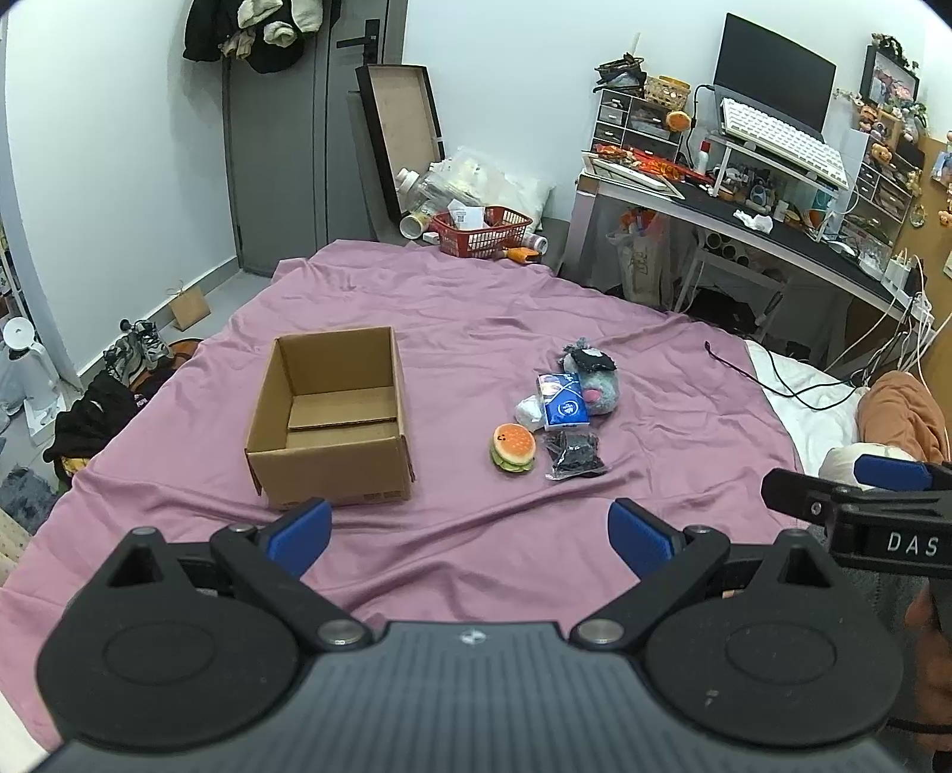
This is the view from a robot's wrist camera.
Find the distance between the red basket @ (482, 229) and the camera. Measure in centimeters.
about 87.9 cm
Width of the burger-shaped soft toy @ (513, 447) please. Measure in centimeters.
about 5.1 cm
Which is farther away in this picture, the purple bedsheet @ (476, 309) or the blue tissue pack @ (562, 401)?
the purple bedsheet
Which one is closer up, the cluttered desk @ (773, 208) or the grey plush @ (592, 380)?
the grey plush
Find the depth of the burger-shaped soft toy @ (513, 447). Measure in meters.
about 0.484 m
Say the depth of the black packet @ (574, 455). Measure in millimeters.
about 487 mm
